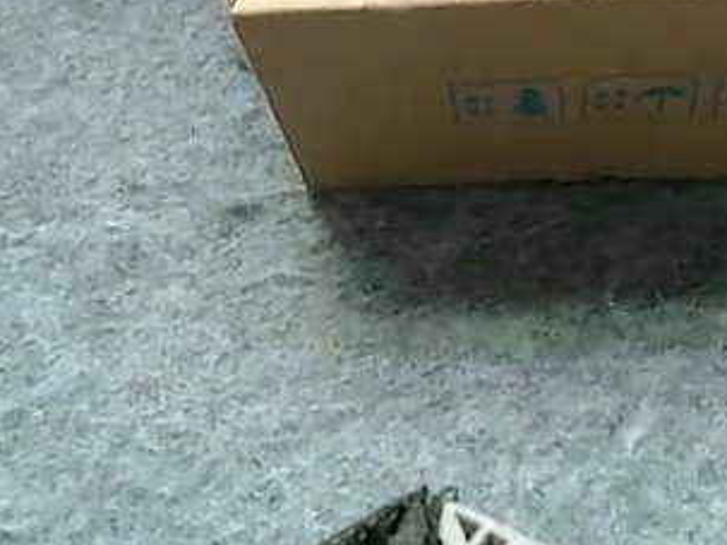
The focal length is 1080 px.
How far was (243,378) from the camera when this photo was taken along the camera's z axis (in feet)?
0.66

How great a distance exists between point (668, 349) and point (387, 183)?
64 millimetres

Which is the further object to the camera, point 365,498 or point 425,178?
point 425,178

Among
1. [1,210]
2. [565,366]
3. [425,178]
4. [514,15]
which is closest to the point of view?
[514,15]

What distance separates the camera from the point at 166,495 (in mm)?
193

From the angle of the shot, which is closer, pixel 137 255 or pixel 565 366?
pixel 565 366

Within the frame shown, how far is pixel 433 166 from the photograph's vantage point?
20.7 centimetres

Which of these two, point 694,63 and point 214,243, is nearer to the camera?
point 694,63

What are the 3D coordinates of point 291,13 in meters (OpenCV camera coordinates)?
(-0.011, -0.040, 0.174)

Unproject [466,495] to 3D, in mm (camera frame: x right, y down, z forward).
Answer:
(17, 38, 180)

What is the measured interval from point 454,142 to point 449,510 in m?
0.09

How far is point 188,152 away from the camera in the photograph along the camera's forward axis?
228 mm

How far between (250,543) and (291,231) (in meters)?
0.06

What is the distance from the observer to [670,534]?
0.17 metres

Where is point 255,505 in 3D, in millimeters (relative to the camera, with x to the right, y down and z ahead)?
(-19, 40, 188)

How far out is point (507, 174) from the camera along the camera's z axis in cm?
20.5

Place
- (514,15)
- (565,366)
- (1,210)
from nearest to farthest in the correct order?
(514,15)
(565,366)
(1,210)

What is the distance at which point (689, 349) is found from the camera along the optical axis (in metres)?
0.18

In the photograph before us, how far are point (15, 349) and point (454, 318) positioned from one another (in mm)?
83

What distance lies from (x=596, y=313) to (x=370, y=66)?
58 mm

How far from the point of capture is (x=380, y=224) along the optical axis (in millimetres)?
210

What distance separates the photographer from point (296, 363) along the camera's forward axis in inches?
7.86

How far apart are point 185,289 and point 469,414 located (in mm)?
61
